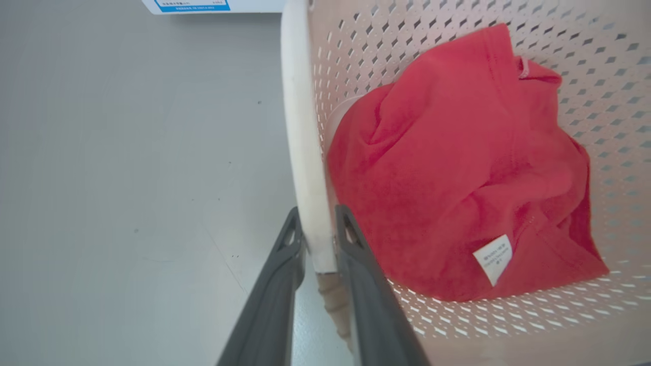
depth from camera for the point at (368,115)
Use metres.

0.20 m

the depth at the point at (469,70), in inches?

7 in

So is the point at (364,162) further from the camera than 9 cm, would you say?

yes

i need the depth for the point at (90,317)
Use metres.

0.21 m

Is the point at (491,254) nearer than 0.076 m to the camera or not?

no

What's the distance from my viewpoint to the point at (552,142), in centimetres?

20 cm

